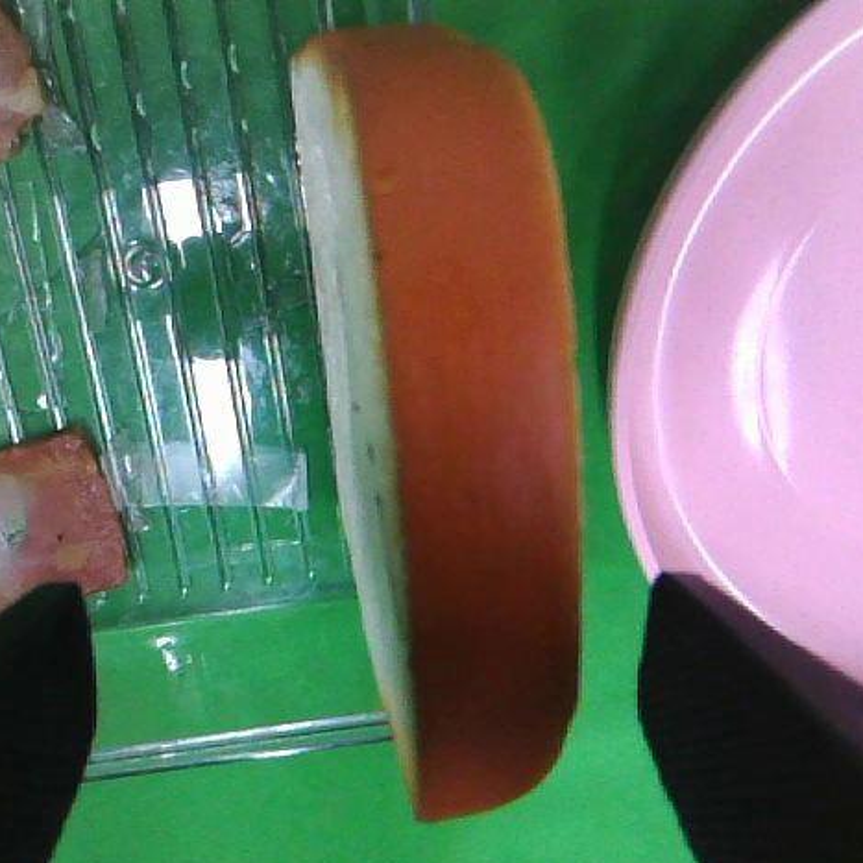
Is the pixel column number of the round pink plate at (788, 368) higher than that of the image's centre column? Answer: Yes.
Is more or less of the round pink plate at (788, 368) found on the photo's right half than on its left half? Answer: More.
